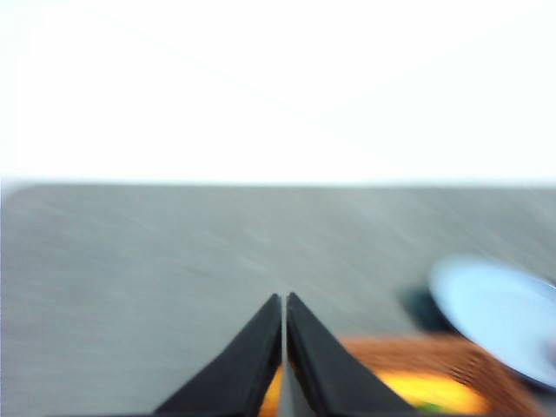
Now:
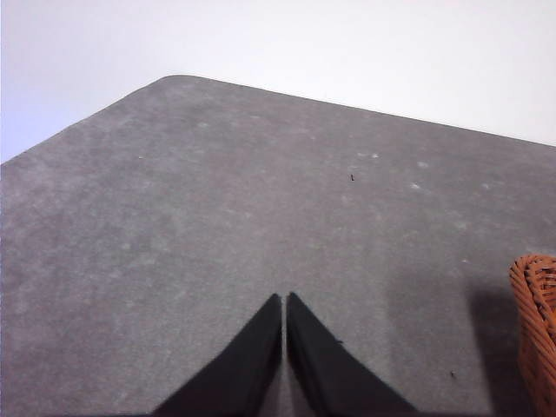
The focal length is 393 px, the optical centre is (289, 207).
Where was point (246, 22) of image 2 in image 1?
[68, 126]
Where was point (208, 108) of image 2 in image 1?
[45, 222]
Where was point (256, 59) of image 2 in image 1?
[88, 156]
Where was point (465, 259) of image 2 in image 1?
hidden
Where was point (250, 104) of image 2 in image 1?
[90, 204]
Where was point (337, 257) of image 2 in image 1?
[181, 368]
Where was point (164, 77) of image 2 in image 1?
out of view
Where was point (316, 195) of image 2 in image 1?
[161, 302]
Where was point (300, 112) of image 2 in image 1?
[142, 201]
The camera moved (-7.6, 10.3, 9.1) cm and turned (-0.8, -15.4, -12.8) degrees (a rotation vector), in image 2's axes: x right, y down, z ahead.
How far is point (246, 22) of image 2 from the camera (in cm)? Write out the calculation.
Same point in image 1: (68, 126)
Lens distortion: small
Without the rotation = (68, 126) rotated by (0.8, 15.4, 12.8) degrees = (211, 97)
Disparity in y = 97 - 22 = 75 px
Pixels from centre = 97 - 207 = -110 px
Depth = (focal length * move down - pixels from centre * move ahead) / disparity = (393 * 10.3 - (-110) * 9.1) / 75 = (4047.9 - (-1001)) / 75 = 5048.9 / 75 = 67.3 cm
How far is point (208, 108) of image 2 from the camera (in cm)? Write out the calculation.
Same point in image 1: (45, 222)
Lens distortion: small
Without the rotation = (45, 222) rotated by (0.8, 15.4, 12.8) degrees = (175, 178)
Disparity in y = 178 - 108 = 70 px
Pixels from centre = 178 - 207 = -29 px
Depth = (focal length * move down - pixels from centre * move ahead) / disparity = (393 * 10.3 - (-29) * 9.1) / 70 = (4047.9 - (-263.9)) / 70 = 4311.8 / 70 = 61.6 cm
